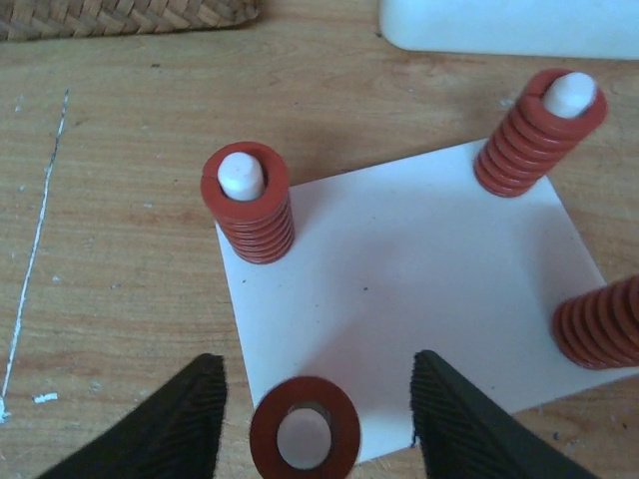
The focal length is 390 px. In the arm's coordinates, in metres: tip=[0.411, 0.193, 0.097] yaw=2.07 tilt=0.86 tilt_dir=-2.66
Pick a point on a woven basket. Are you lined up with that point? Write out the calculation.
Woven basket: pixel (25, 19)
Spot straight below the gripper: (319, 374)
Error right in the image ≈ -0.165 m
Error up in the image ≈ 0.189 m
Image right, in the arm's axes = (cos(yaw), sin(yaw)) = (cos(2.07), sin(2.07)) = (-0.479, 0.878)
Image up, in the arm's axes = (-sin(yaw), cos(yaw)) = (-0.878, -0.479)
Move = error right · image right + error up · image up = -0.165 · (-0.479, 0.878) + 0.189 · (-0.878, -0.479) = (-0.087, -0.235) m
Target = tip + move = (0.411, 0.193) + (-0.087, -0.235) = (0.324, -0.042) m
Length of the move = √((-0.087)² + (-0.235)²) = 0.251 m
Lined up (within 0.02 m)? 0.251 ≥ 0.02, so no
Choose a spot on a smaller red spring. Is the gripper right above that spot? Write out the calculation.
Smaller red spring: pixel (595, 324)
Spot straight below the gripper: (319, 374)
Error right in the image ≈ 0.098 m
Error up in the image ≈ 0.017 m
Image right, in the arm's axes = (cos(yaw), sin(yaw)) = (cos(2.07), sin(2.07)) = (-0.479, 0.878)
Image up, in the arm's axes = (-sin(yaw), cos(yaw)) = (-0.878, -0.479)
Move = error right · image right + error up · image up = 0.098 · (-0.479, 0.878) + 0.017 · (-0.878, -0.479) = (-0.062, 0.078) m
Target = tip + move = (0.411, 0.193) + (-0.062, 0.078) = (0.349, 0.271) m
Length of the move = √((-0.062)² + 0.078²) = 0.100 m
Lined up (within 0.02 m)? 0.100 ≥ 0.02, so no
